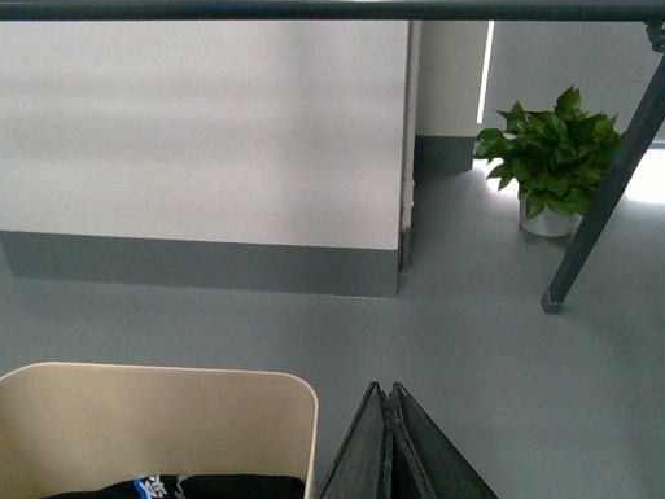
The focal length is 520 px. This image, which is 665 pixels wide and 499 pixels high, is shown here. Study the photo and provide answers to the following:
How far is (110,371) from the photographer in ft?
1.894

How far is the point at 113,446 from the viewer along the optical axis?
2.081 ft

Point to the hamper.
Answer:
[112,410]

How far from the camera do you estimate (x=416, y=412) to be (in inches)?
3.42

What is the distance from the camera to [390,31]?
0.886 meters

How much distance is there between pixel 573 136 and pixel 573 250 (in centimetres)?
48.5

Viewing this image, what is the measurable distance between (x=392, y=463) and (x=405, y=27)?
2.958 feet

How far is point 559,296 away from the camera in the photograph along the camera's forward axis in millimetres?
1032

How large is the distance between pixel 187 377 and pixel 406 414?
53.5 cm

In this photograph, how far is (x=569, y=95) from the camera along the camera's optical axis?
51.59 inches

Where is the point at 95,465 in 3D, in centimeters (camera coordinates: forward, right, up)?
(64.2, -30.5, -27.8)

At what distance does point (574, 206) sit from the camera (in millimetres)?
1255

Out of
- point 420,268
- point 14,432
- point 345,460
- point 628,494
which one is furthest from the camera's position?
point 420,268

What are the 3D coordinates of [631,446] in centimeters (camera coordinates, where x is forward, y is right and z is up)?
(76.0, 45.4, -29.8)

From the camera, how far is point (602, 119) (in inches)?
50.18

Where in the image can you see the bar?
(306, 5)

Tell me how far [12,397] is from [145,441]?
159mm

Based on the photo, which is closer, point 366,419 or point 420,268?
point 366,419

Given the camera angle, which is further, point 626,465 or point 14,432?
point 626,465
